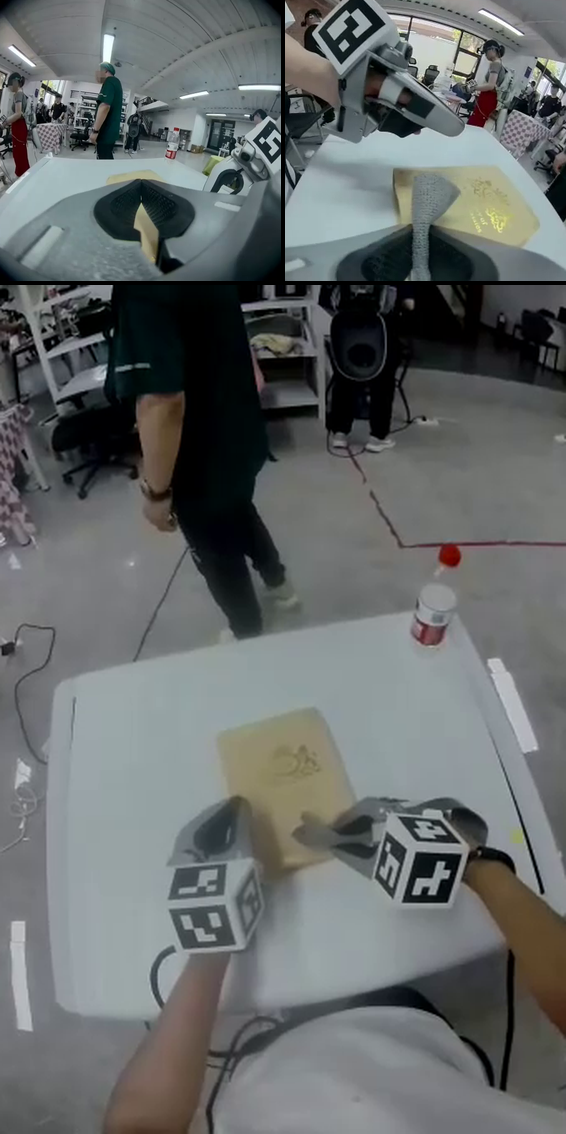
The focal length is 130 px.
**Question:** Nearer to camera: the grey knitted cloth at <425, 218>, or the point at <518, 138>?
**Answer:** The grey knitted cloth at <425, 218>.

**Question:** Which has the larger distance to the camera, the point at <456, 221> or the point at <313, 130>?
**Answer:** The point at <313, 130>.

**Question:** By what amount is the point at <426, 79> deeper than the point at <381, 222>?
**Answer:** Approx. 137.4 inches.

